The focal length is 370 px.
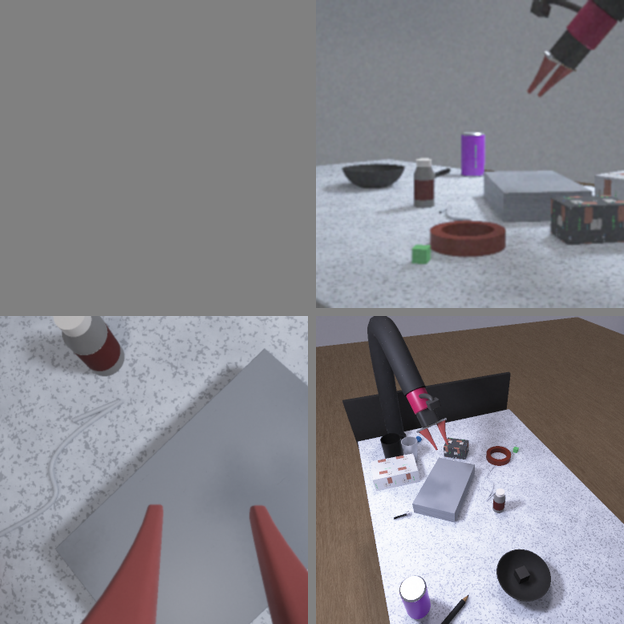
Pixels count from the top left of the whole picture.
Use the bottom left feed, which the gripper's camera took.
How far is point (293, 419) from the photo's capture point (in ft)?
1.008

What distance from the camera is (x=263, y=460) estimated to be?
309mm

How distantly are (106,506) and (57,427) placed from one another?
13.0cm

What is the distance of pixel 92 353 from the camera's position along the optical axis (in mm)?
353

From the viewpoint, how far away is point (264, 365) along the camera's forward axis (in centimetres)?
31.8

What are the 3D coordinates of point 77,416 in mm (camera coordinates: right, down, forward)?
(-84, -60, 410)

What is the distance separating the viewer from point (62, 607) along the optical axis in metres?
0.387

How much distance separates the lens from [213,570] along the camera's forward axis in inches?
12.08

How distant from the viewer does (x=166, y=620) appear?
12.22 inches

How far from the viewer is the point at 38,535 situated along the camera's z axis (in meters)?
0.402

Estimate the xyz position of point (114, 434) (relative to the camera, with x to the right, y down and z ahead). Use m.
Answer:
(-0.042, -0.038, 0.398)
